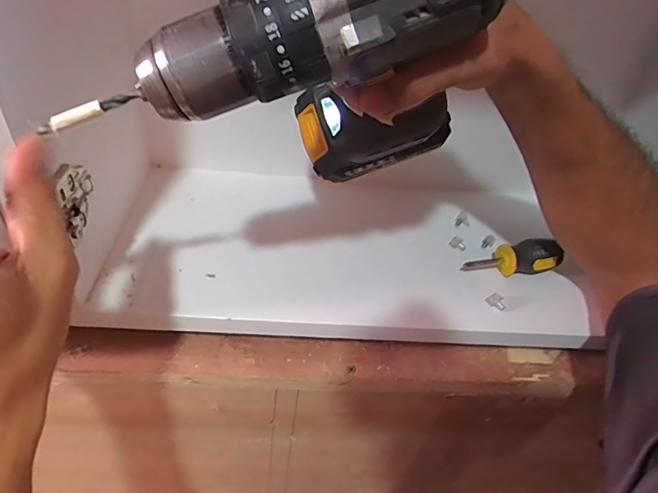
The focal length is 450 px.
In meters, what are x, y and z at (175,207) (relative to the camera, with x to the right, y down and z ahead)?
(-0.153, -0.039, 0.451)

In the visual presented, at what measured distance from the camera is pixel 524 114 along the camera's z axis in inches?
12.06

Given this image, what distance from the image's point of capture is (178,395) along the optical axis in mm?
378

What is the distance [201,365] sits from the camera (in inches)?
14.36

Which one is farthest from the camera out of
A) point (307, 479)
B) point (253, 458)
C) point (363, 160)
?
point (307, 479)

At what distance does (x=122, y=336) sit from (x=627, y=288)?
41.7 cm

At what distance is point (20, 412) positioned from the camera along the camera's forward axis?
204 millimetres

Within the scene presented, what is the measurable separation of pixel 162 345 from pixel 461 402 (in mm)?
264

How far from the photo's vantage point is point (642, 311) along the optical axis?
1.062 ft

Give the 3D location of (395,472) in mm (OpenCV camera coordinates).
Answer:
(75, 258, 514)

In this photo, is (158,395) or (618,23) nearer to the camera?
(158,395)

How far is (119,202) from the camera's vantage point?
45.3 cm

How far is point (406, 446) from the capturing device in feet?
1.531

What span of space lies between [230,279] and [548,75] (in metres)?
0.280

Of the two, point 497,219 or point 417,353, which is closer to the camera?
point 417,353

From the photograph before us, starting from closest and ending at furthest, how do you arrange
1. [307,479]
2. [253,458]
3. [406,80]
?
[406,80], [253,458], [307,479]

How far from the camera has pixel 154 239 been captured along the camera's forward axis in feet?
1.329

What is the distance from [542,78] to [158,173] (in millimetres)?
385

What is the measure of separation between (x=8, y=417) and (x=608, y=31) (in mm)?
697

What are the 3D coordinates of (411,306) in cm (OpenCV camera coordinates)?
(7.0, 5.1, 38.6)

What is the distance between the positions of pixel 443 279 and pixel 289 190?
188mm

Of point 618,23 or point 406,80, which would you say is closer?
point 406,80

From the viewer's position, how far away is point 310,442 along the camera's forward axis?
449mm
